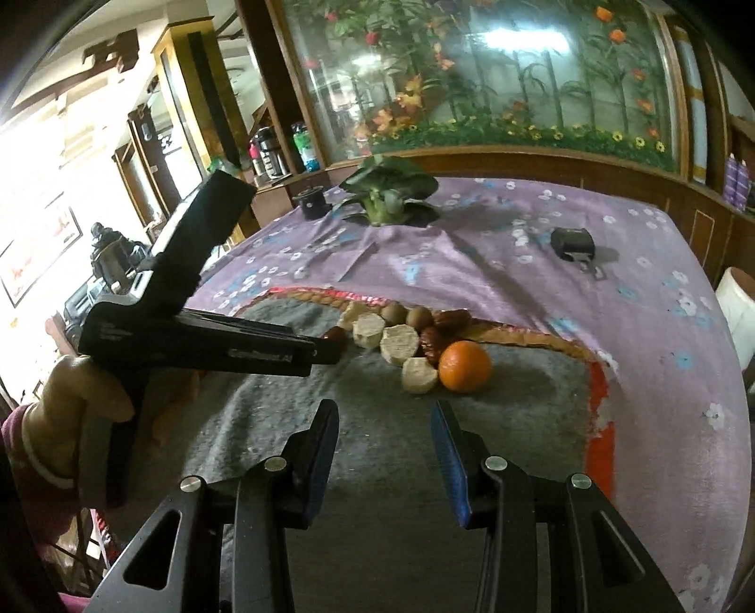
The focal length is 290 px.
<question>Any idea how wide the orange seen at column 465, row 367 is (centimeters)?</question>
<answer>3.4 cm</answer>
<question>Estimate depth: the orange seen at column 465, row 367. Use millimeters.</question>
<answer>175 mm</answer>
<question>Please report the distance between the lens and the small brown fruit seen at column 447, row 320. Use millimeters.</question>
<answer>222 mm</answer>
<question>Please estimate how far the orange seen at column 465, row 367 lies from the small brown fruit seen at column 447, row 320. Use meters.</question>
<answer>0.057 m</answer>
